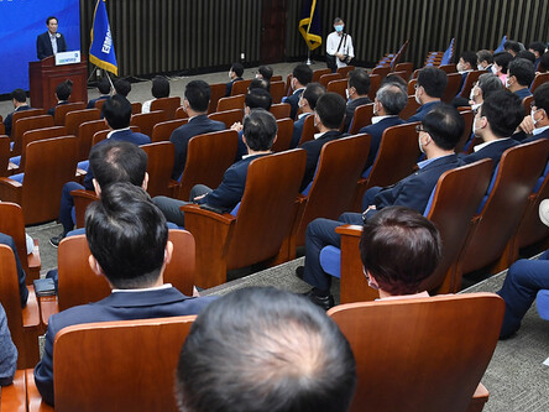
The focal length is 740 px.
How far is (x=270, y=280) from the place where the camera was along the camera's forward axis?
14.6 feet

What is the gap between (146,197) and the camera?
230 centimetres

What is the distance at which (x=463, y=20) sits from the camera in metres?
15.1

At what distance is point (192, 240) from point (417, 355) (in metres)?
1.04

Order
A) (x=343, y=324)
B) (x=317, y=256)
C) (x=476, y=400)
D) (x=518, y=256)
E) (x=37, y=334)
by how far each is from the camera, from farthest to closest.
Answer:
(x=518, y=256) → (x=317, y=256) → (x=37, y=334) → (x=476, y=400) → (x=343, y=324)

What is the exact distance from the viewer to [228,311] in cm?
102

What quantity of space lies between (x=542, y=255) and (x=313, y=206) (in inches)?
50.7

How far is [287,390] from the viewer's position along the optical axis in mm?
947

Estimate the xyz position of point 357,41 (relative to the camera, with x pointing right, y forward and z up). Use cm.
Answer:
(171, 1661, 349)

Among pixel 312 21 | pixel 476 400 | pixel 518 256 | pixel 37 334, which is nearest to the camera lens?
pixel 476 400

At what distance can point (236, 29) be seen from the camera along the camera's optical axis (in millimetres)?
15395

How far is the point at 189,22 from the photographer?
14483mm

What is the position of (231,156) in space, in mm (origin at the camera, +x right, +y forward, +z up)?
(-311, 5307, 348)

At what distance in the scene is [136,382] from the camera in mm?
1721

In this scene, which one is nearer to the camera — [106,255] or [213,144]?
[106,255]

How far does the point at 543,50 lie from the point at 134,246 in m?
10.6

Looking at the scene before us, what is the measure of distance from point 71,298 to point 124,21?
11.4 meters

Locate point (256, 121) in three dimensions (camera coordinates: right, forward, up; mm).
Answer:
(-116, 4464, 494)

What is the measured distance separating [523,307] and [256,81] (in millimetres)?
4451

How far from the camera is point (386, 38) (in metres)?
16.2

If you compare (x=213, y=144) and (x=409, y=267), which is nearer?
(x=409, y=267)

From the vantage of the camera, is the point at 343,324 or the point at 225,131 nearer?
the point at 343,324

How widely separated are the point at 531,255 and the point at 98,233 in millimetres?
3750
